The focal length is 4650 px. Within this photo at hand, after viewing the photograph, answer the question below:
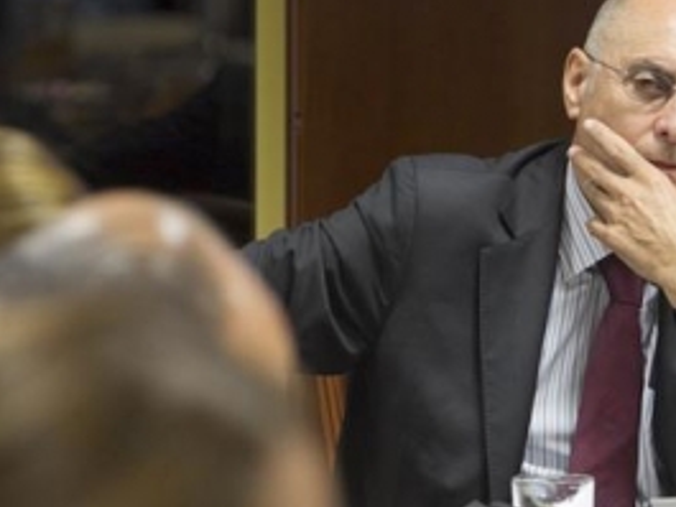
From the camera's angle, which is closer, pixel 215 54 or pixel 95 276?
pixel 95 276

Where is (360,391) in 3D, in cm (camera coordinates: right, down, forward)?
(3, 19, 657)

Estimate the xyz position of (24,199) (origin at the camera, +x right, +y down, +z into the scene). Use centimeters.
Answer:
(-24, -4, 357)

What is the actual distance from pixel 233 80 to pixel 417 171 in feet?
7.50

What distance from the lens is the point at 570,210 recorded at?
650 centimetres

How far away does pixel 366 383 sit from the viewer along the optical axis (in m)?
6.55

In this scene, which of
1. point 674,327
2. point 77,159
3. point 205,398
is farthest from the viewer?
point 77,159

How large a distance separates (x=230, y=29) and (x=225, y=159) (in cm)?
25

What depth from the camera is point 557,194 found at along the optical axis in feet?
21.3

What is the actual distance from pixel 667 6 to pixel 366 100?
7.47 feet

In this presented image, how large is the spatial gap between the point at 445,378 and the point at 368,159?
2.49m

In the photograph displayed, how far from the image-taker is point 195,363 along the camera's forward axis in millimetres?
1955

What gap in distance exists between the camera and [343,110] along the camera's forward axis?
879cm

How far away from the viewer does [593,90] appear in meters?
6.56

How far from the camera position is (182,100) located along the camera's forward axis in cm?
885

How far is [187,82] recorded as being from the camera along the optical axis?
29.0 feet

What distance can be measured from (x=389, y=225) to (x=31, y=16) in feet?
8.00

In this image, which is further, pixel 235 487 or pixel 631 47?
pixel 631 47

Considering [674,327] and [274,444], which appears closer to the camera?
[274,444]

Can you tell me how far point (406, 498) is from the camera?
6370 millimetres

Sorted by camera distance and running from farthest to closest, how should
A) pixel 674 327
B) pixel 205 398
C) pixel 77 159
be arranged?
pixel 77 159 → pixel 674 327 → pixel 205 398

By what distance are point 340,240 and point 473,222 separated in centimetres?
19

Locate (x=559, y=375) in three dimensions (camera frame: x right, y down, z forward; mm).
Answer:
(300, 166, 6287)
